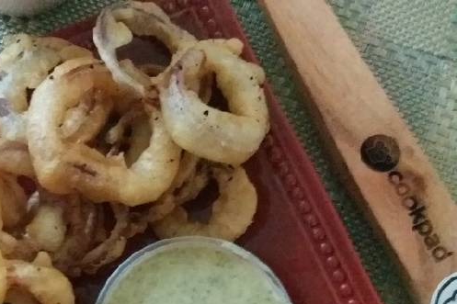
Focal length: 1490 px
gripper opening for the battered onion ring at pixel (85, 159) ... 5.5 cm
the battered onion ring at pixel (85, 159) camera depth ... 50.1 cm
